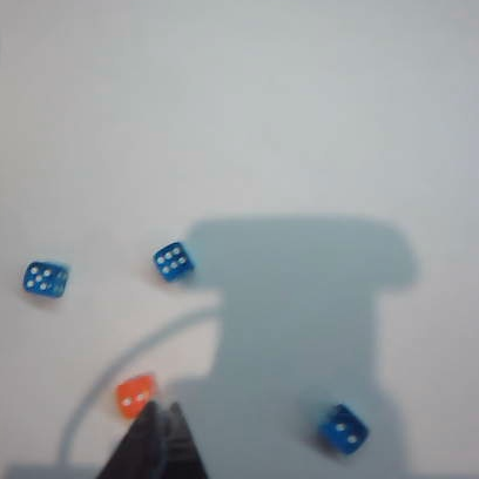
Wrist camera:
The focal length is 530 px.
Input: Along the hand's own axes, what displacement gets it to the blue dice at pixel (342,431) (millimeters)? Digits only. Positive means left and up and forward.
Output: [-50, -73, 46]
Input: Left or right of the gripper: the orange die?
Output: left
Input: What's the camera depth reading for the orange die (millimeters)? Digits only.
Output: 182
